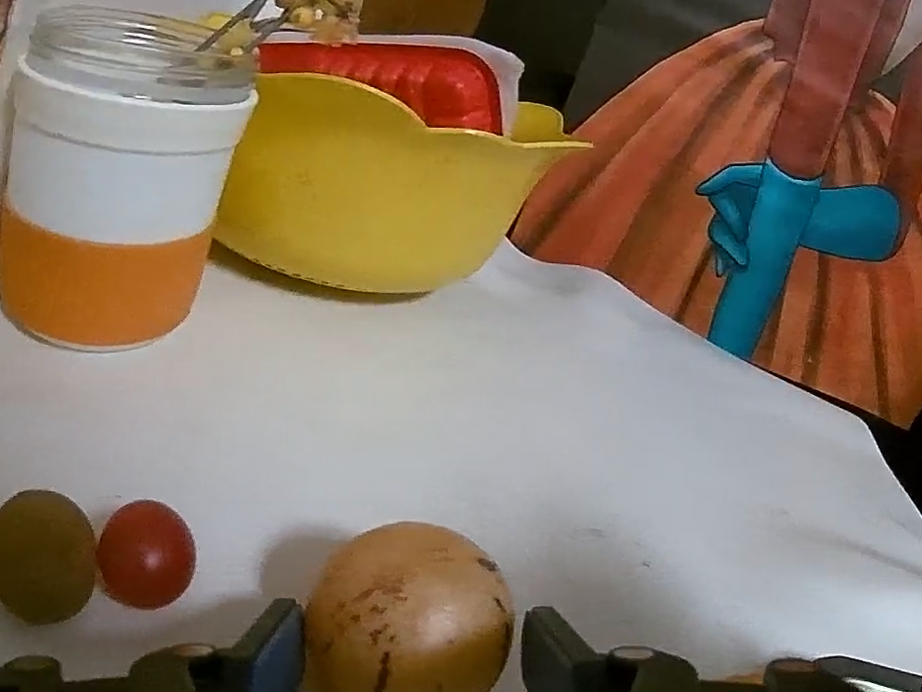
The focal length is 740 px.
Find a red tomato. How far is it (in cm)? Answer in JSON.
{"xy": [145, 552], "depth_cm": 15.4}
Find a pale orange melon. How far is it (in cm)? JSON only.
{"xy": [411, 617], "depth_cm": 14.5}
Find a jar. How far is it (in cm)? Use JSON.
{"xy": [124, 183], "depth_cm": 20.2}
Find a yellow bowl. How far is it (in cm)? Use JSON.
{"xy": [376, 193], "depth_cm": 27.6}
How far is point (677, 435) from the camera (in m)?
0.338
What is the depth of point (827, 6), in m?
0.546
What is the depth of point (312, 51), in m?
0.289
